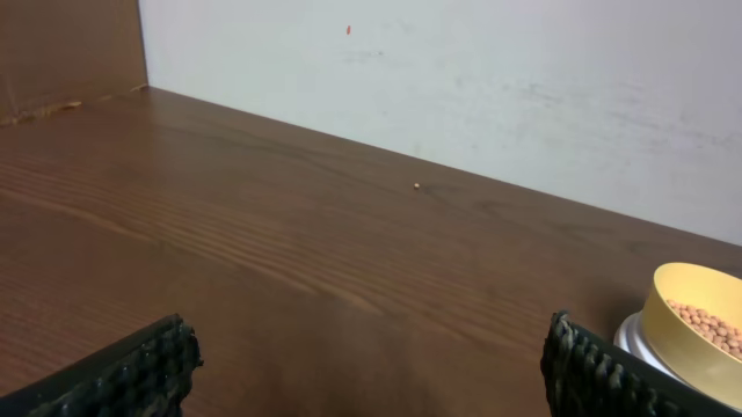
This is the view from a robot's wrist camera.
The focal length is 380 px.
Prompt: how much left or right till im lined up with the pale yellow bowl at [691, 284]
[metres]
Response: 0.265 right

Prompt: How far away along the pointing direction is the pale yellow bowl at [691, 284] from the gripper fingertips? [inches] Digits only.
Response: 7.2

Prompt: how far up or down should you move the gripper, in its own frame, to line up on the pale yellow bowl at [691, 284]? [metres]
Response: 0.121 down

